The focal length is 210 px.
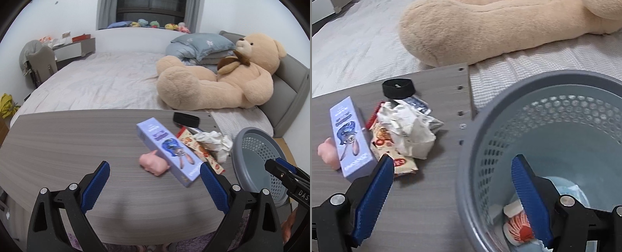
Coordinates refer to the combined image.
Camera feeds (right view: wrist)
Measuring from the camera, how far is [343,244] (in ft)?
0.168

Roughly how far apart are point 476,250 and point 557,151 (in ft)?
0.849

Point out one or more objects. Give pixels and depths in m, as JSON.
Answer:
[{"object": "grey perforated bin", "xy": [578, 90], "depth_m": 0.254}, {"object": "red-and-white wrapper", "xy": [518, 227], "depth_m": 0.321}]

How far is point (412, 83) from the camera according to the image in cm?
28.5

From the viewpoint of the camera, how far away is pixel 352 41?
0.791 metres

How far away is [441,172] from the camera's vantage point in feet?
0.728

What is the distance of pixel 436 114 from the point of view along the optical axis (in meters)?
0.278

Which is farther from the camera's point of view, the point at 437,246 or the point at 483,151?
the point at 483,151

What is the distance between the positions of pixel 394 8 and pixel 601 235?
4.103 feet

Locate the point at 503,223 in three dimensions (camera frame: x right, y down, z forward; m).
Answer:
(0.072, 0.187, 0.357)

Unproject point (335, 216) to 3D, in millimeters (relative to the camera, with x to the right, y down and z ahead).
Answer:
(-50, 36, 62)

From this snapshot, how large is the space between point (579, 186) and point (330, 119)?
1.674ft

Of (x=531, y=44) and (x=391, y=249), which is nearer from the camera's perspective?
(x=391, y=249)

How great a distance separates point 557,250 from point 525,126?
25.1 cm

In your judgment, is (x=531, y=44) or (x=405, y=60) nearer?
(x=531, y=44)

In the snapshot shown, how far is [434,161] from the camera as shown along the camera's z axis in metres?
0.233

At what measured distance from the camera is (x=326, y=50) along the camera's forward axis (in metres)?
0.814

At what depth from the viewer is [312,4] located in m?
1.038
